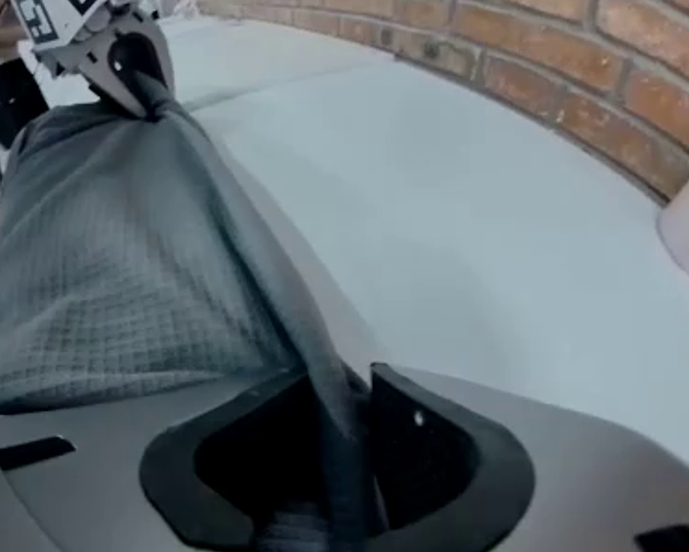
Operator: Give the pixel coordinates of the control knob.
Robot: Not in frame.
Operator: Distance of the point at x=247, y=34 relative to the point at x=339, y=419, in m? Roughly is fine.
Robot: 0.90
